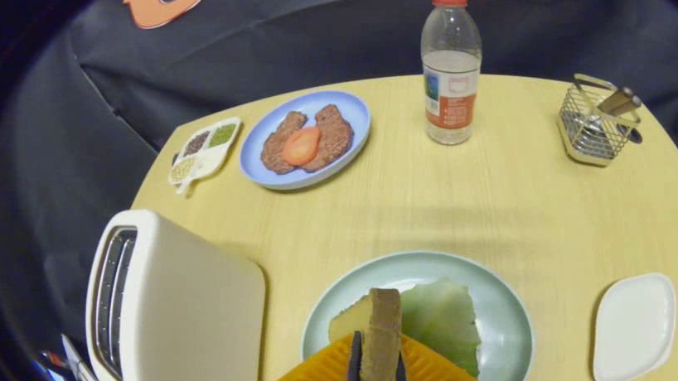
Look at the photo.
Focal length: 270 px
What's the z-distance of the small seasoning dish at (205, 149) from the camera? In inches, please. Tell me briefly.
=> I'd say 18.4 inches.
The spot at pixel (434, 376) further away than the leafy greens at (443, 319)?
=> no
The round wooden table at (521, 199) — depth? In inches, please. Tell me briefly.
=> Somewhere near 9.9 inches.
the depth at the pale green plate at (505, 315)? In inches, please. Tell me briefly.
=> It's 6.7 inches away.
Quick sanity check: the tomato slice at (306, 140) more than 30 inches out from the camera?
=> no
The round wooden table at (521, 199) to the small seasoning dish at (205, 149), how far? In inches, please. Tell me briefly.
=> I'd say 20.7 inches.
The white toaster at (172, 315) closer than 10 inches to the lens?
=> yes
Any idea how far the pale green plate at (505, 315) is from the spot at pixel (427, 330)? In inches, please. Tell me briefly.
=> 2.8 inches
